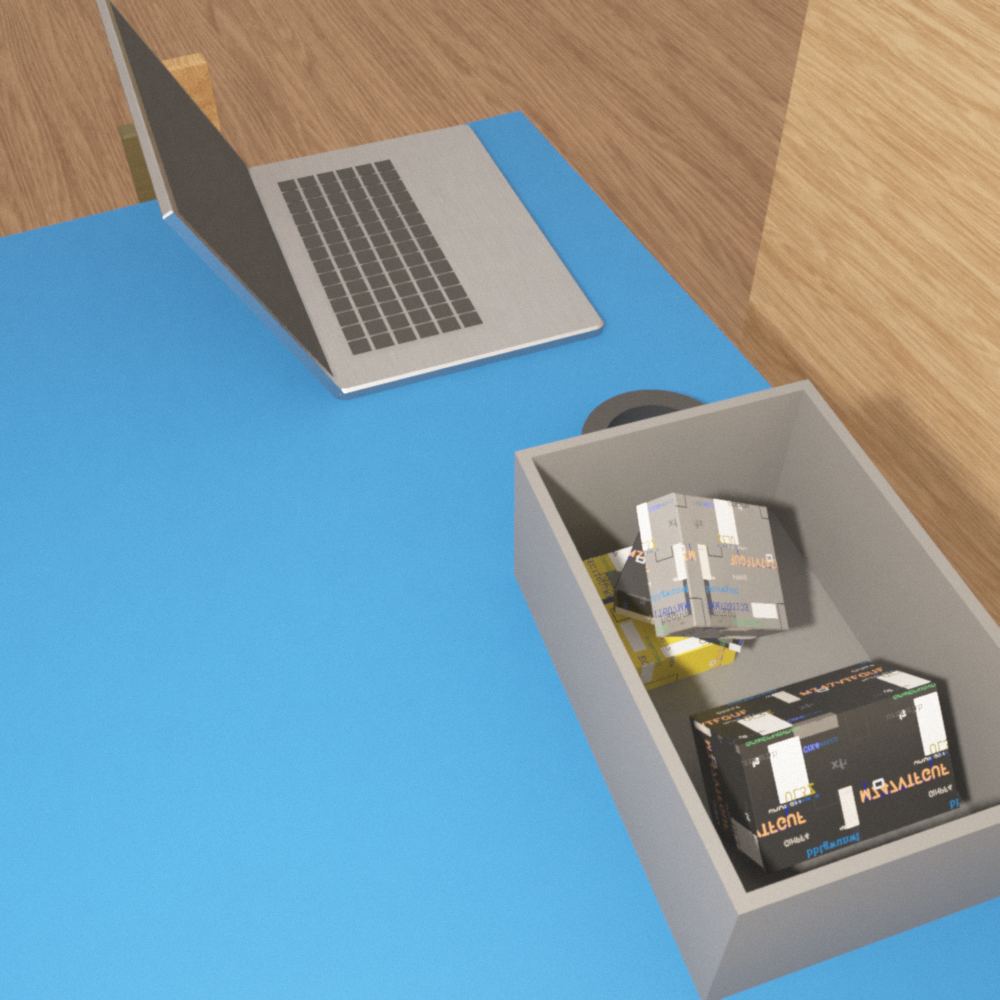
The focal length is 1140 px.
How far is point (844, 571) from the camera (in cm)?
73.3
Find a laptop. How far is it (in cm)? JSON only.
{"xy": [357, 241], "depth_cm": 101.4}
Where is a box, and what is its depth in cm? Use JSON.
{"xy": [711, 568], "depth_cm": 62.1}
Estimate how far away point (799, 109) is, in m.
1.34
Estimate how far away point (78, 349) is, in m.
0.94
